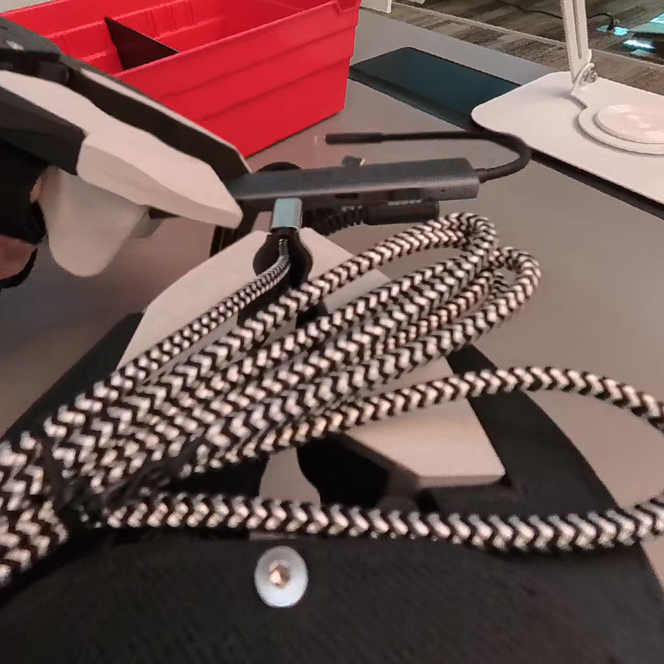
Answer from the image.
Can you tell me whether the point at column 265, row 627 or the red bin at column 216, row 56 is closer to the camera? the point at column 265, row 627
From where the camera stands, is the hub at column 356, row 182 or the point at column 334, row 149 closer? the hub at column 356, row 182
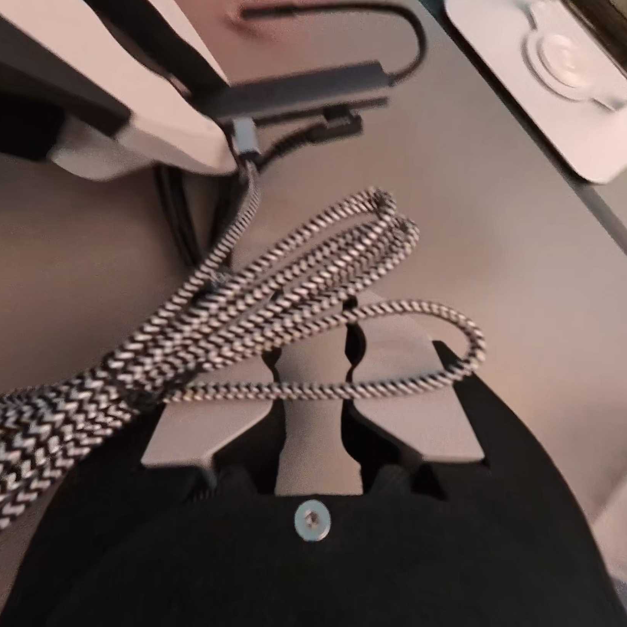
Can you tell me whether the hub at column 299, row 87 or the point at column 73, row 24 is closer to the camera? the point at column 73, row 24
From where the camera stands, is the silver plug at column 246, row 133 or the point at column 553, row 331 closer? the silver plug at column 246, row 133
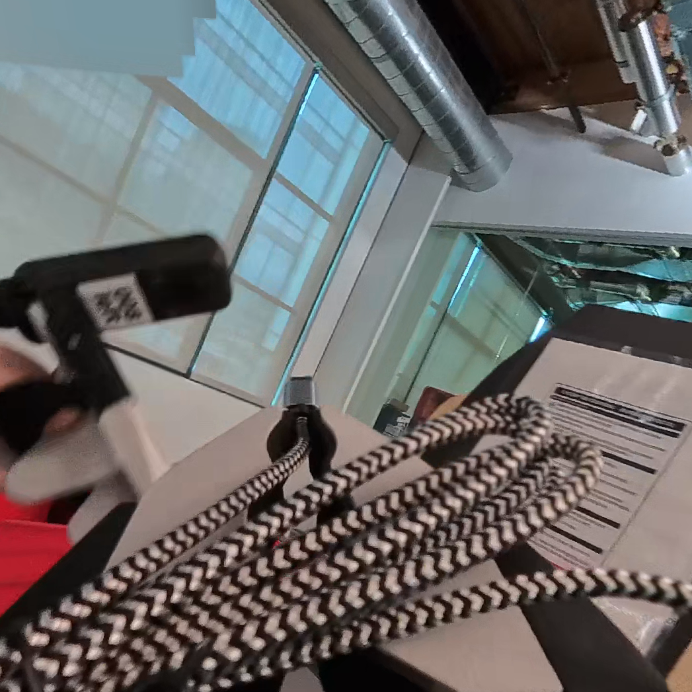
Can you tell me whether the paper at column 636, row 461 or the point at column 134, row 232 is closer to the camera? the paper at column 636, row 461
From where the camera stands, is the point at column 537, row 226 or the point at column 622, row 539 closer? the point at column 622, row 539
